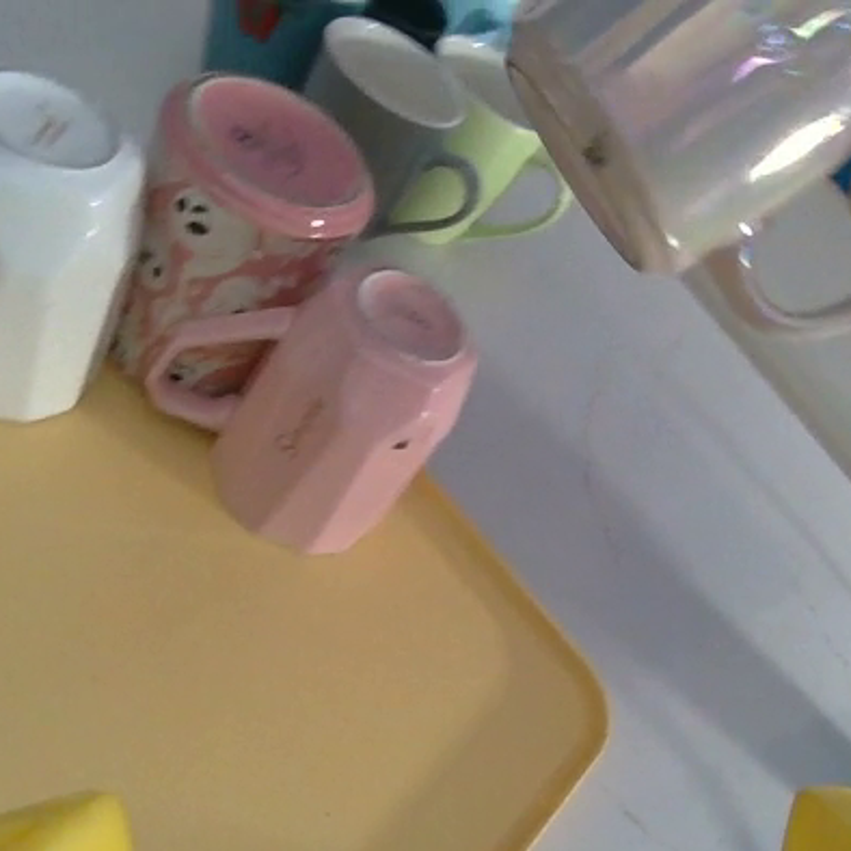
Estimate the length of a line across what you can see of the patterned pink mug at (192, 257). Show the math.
Actual size ≈ 13.4 cm
Opposite edges: (117, 359), (309, 103)
Apparent size = √((309 - 117)² + (359 - 103)²) = 320 px
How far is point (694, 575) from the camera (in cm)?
52.0
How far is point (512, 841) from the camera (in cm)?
35.0
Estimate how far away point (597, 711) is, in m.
0.407
